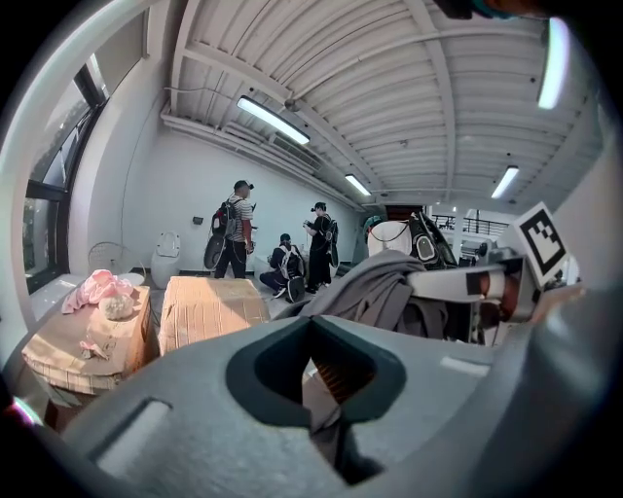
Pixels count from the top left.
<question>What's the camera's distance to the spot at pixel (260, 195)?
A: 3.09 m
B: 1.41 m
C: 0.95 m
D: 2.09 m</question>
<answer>A</answer>
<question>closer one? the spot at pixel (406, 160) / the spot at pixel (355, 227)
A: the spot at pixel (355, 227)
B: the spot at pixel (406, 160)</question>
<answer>B</answer>
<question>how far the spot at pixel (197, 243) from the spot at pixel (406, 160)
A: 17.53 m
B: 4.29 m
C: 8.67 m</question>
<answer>B</answer>
